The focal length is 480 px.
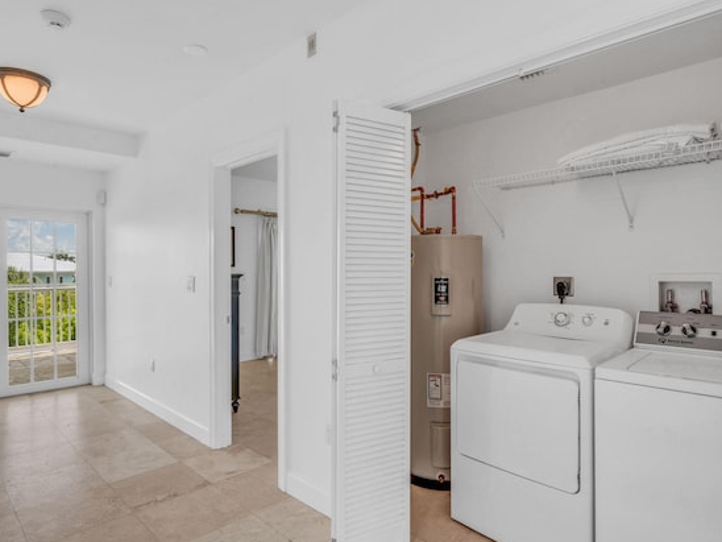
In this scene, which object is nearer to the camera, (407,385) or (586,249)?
(407,385)

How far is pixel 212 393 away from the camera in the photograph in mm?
3386

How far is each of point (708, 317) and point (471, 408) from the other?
114cm

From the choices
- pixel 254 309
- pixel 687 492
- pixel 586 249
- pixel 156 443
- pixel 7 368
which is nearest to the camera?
pixel 687 492

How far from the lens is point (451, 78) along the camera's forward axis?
1974 millimetres

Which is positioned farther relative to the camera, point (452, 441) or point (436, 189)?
point (436, 189)

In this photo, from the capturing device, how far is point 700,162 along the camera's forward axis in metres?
2.53

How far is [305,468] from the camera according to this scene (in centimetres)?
266

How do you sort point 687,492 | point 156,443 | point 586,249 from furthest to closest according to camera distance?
point 156,443 > point 586,249 > point 687,492

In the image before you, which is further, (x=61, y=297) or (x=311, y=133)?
(x=61, y=297)

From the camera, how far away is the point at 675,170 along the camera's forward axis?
261 cm

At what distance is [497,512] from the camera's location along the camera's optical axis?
2272 millimetres

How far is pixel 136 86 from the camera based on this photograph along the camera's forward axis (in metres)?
3.33

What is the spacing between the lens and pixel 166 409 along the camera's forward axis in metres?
3.97

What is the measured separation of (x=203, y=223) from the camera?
350cm

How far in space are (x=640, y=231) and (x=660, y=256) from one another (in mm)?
172

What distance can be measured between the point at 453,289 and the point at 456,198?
92 cm

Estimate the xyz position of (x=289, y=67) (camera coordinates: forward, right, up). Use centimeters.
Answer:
(280, -42, 118)

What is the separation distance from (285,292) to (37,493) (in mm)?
1828

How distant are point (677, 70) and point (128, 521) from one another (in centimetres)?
370

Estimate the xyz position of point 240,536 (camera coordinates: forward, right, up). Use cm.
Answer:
(232, -59, -128)

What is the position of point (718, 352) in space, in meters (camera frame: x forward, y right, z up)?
(2.18, 1.57, -0.36)

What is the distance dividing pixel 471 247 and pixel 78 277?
4335 mm
